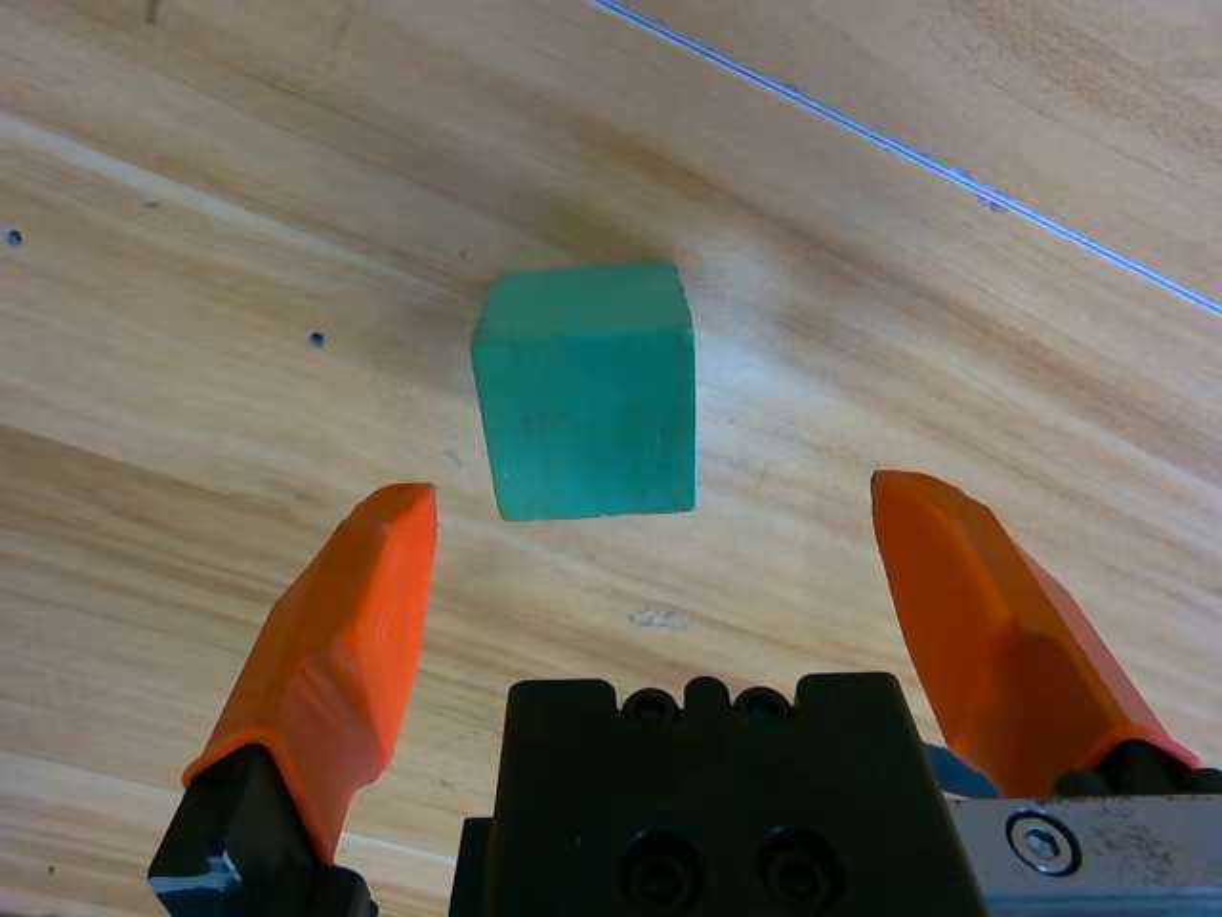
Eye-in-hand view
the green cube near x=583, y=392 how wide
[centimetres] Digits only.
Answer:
4.0
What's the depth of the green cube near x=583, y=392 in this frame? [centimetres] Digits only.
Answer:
14.0
